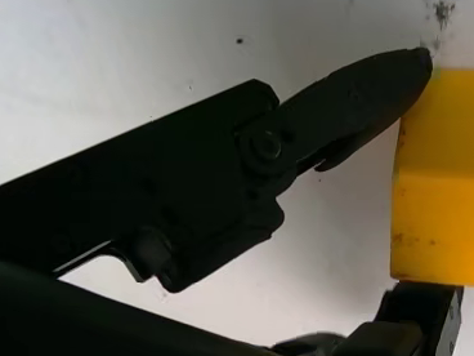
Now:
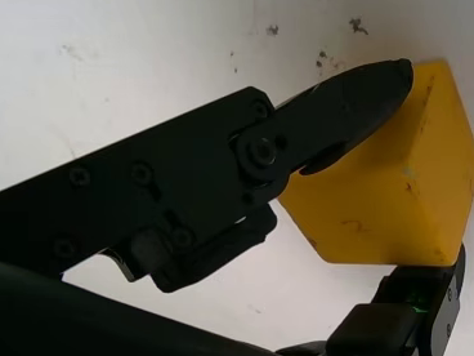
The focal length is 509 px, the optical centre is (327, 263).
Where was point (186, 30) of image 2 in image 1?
hidden
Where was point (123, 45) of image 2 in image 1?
hidden
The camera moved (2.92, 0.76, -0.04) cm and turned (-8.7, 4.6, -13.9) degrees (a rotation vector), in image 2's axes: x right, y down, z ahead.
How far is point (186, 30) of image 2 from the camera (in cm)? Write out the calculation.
Match in image 1: hidden, so can't triangulate
Depth: about 18.1 cm
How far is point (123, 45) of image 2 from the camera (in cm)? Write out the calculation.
Match in image 1: hidden, so can't triangulate
Depth: about 19.8 cm
